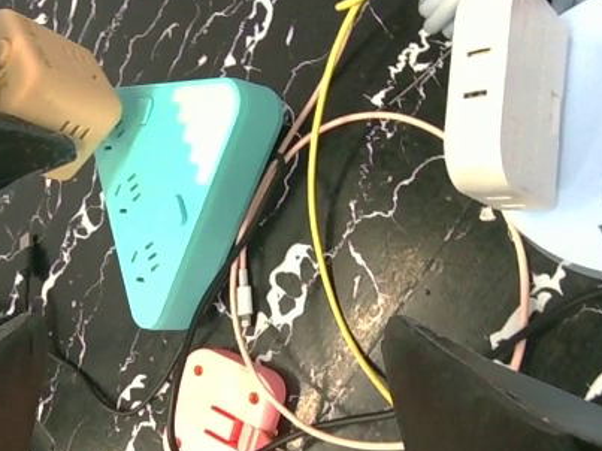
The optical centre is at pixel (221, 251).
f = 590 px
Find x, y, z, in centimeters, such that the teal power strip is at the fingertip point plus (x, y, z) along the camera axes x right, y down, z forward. (-1.7, -6.5, 14.0)
